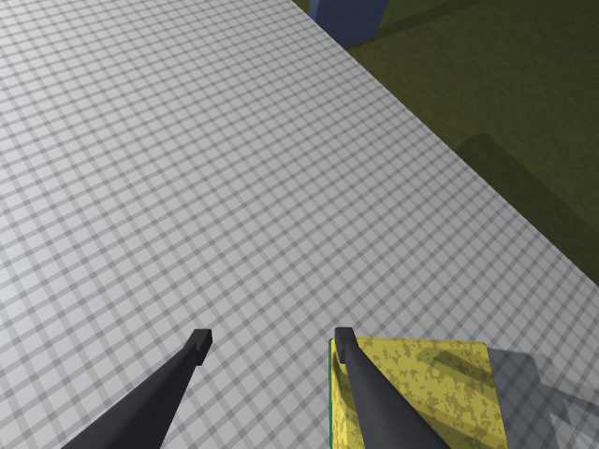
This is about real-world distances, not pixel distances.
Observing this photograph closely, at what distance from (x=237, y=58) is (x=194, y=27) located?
5.7 centimetres

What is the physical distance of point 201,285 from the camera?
0.615 ft

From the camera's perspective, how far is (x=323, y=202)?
0.227 meters

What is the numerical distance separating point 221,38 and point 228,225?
201mm

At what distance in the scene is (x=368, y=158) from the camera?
252 millimetres

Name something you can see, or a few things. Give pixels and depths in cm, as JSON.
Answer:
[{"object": "sponge", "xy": [430, 385], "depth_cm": 15.8}]

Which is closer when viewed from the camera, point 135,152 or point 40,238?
point 40,238

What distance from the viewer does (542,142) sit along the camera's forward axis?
1.685 meters

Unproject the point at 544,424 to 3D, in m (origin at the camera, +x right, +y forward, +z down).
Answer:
(0.157, 0.186, 0.128)

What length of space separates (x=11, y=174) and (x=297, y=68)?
243mm

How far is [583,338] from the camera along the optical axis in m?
0.215

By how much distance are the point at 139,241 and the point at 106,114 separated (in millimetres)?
114

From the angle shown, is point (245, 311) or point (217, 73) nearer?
point (245, 311)

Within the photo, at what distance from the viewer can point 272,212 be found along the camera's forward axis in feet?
0.710

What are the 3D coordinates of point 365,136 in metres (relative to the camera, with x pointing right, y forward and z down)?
(0.060, 0.262, -0.080)

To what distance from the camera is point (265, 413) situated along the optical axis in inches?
6.48

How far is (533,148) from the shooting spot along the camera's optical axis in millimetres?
1654
